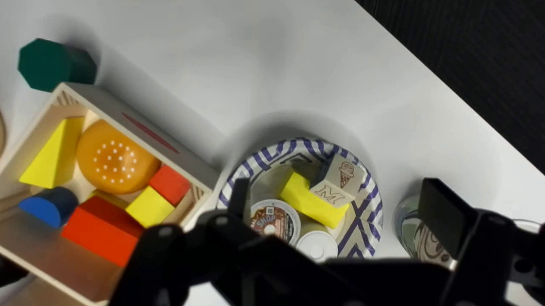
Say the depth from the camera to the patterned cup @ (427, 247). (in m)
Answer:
0.263 m.
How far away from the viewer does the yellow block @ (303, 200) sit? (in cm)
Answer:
27.2 cm.
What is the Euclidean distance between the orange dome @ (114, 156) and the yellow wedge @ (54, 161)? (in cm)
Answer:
4.3 cm.
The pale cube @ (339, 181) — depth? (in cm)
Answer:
24.2 cm.
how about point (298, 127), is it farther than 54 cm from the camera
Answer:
No.
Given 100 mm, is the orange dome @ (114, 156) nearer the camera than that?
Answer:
No.
